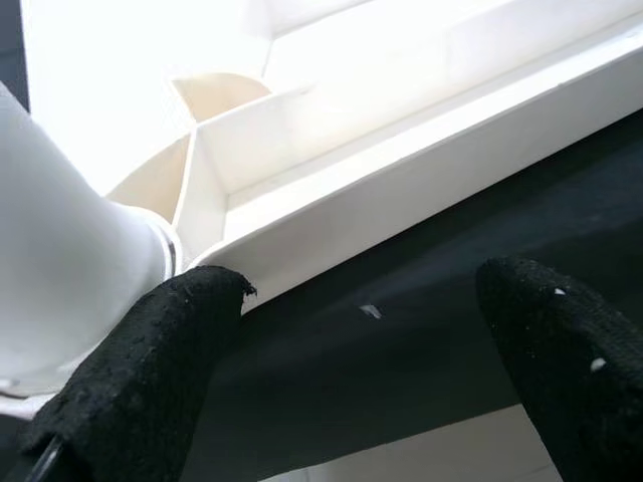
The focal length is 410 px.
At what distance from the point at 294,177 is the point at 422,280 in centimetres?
7.5

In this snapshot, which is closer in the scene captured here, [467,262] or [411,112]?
[467,262]

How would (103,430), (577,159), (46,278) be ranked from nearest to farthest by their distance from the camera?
(103,430) → (46,278) → (577,159)

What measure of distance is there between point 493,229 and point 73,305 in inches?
4.99

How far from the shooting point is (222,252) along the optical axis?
0.345ft

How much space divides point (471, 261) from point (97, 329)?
11.2 cm

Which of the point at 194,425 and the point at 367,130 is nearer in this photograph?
the point at 194,425

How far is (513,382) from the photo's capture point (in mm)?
87

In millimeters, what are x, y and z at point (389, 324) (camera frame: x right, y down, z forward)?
(22, 29, 141)

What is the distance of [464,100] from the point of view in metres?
0.193

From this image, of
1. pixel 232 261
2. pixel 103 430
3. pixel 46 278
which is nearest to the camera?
pixel 103 430

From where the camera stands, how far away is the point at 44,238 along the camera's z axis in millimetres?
72

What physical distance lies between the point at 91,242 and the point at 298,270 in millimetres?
61

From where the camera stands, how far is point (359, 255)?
5.75 inches

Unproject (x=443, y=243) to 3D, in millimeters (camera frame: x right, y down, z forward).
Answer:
(41, 1, 142)

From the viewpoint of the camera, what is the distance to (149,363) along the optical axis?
0.061 m

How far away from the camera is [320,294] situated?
0.139 meters

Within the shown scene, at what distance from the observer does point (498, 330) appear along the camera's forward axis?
0.094 m

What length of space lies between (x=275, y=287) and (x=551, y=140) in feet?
0.356

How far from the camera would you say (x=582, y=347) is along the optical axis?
0.216 feet

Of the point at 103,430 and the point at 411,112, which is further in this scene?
the point at 411,112

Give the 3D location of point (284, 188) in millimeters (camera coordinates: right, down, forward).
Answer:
(-17, -23, 180)

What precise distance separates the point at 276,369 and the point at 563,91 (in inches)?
4.99
